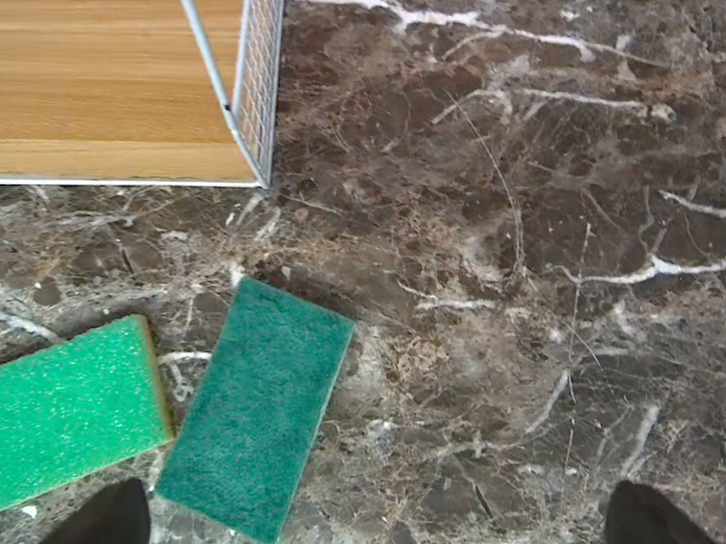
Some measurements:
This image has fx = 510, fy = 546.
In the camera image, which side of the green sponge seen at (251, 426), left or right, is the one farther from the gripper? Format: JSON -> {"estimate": "left"}
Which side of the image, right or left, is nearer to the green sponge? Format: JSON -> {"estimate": "left"}
